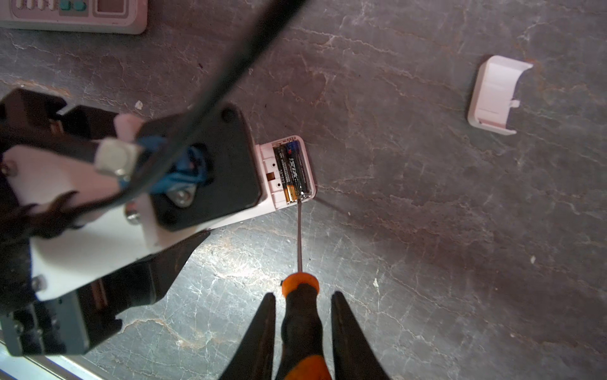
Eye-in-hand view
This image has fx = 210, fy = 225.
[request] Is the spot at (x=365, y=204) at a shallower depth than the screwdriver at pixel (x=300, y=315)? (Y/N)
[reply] N
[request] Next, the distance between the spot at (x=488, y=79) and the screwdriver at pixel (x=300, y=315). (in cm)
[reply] Straight line: 23.3 centimeters.
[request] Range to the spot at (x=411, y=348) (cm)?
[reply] Approximately 19.1 centimeters.
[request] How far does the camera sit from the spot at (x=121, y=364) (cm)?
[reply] 19.3 centimeters or so.
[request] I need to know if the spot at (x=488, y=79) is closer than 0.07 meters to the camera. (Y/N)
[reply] N
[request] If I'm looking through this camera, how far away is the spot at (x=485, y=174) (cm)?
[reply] About 18.9 centimeters from the camera.
